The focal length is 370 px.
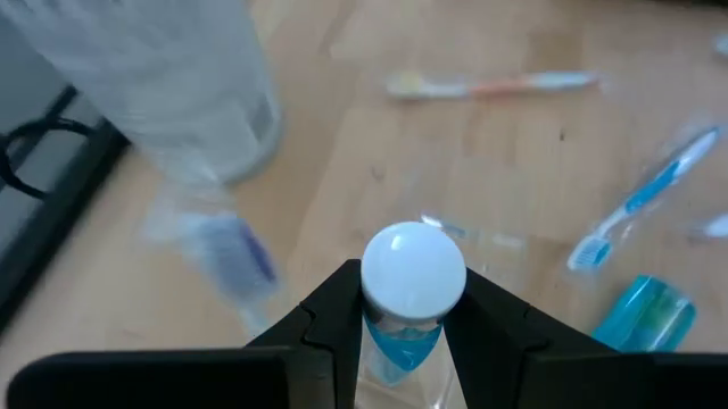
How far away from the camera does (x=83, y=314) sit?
0.24 metres

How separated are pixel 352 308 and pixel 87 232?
0.27m

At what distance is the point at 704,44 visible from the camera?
1.081 ft

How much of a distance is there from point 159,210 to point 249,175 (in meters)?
0.07

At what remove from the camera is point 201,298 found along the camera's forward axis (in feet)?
0.80

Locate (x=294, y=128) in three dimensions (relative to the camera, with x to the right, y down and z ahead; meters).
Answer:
(-0.059, -0.064, 0.298)

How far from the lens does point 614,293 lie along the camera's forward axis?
0.24 m

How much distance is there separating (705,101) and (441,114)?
22.1 cm

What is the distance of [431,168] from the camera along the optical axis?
0.28 metres

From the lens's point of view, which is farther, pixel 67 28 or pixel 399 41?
pixel 399 41

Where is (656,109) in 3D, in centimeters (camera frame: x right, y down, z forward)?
(24.0, -8.2, 30.1)

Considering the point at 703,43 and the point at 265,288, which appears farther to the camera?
the point at 703,43

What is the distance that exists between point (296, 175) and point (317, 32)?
15.4 cm

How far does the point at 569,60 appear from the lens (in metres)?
0.33

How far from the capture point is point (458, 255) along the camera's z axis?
79mm

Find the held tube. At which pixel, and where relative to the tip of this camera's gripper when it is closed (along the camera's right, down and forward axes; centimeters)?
[405,340], offset (-0.1, 1.2, -2.3)

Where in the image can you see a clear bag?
(478, 236)

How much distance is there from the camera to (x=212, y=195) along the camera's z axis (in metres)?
0.27

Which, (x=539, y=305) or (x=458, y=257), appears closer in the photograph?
(x=458, y=257)
